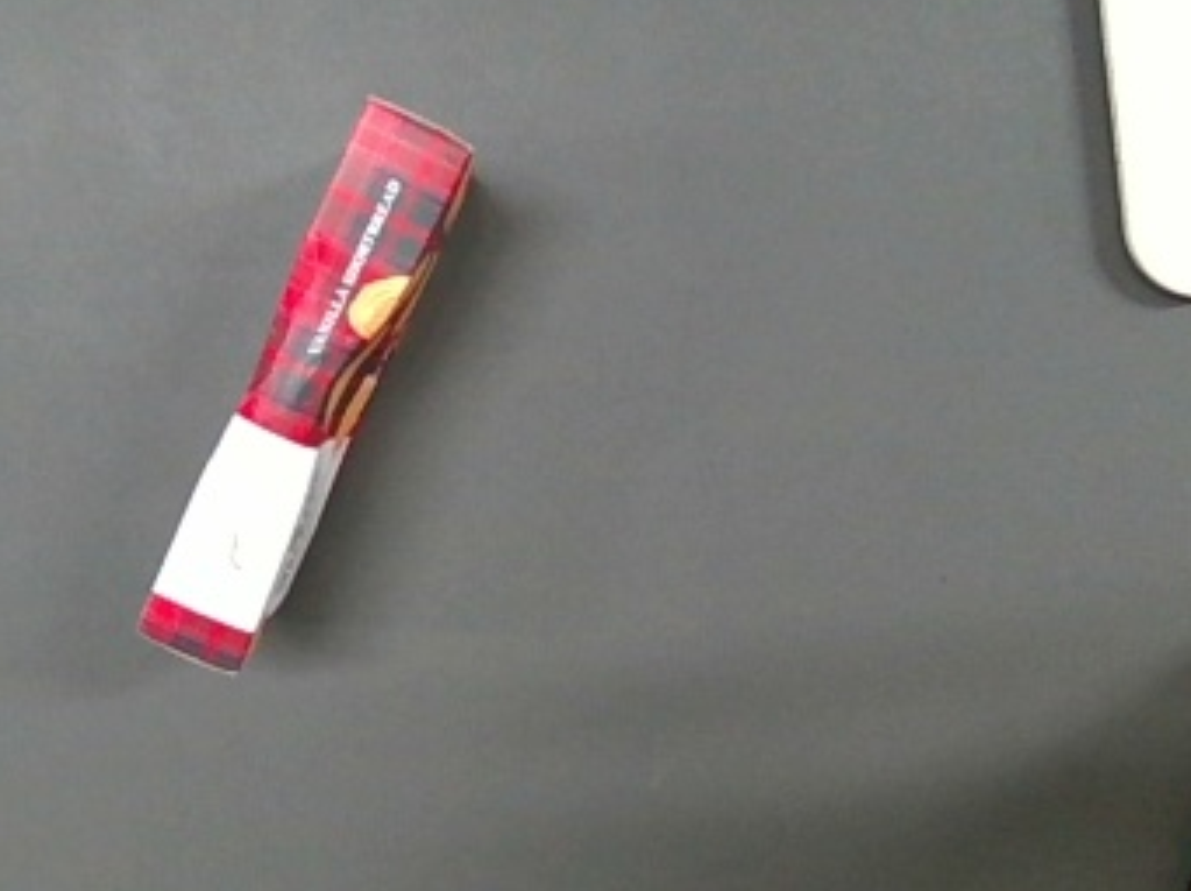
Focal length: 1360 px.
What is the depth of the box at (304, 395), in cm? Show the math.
Real size ≈ 21.2 cm
Edge pixels: (187, 658), (427, 123)
Apparent size = √((427 - 187)² + (658 - 123)²) = 586 px
Distance = focal length · real size / apparent size = 1360 · 21.2 / 586 = 49.2 cm
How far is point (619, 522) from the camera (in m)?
0.593
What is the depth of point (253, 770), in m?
0.613
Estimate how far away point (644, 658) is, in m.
0.604
